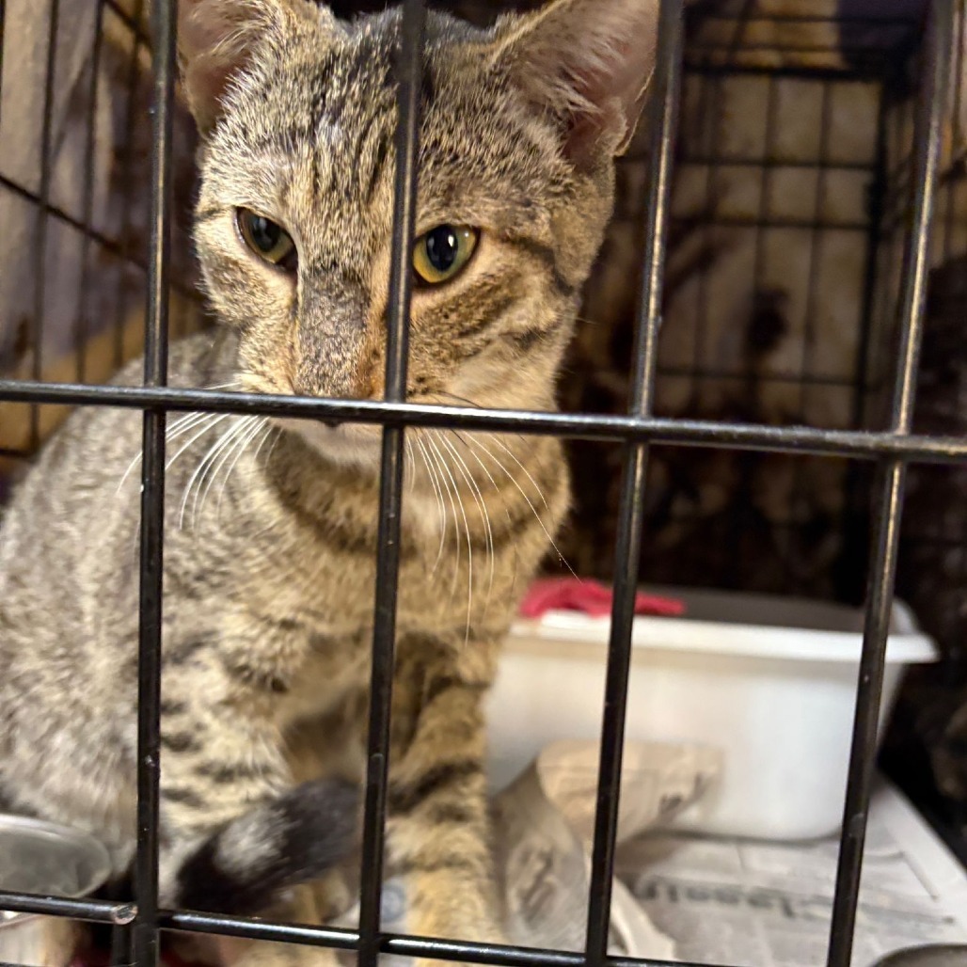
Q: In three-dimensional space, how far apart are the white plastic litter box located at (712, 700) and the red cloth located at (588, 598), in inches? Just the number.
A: 5.2
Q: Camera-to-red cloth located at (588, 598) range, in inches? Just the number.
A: 36.2
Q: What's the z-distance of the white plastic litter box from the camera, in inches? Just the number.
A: 32.4
